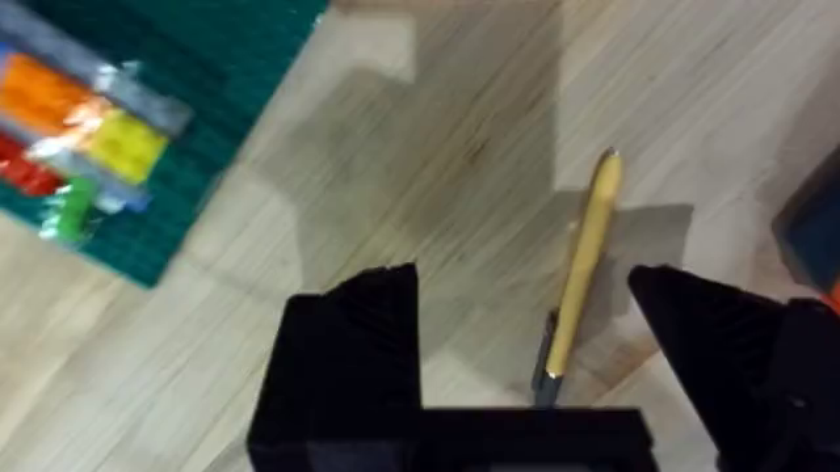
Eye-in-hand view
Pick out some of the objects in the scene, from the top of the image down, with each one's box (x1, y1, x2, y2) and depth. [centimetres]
green cutting mat: [0, 0, 327, 286]; 18.7 cm
colorful plastic bricks: [0, 52, 93, 135]; 12.5 cm
colorful plastic bricks: [87, 109, 168, 185]; 13.3 cm
yellow pen: [533, 148, 622, 408]; 23.4 cm
dark blue object: [773, 149, 840, 296]; 21.5 cm
colorful plastic bricks: [41, 177, 97, 244]; 17.4 cm

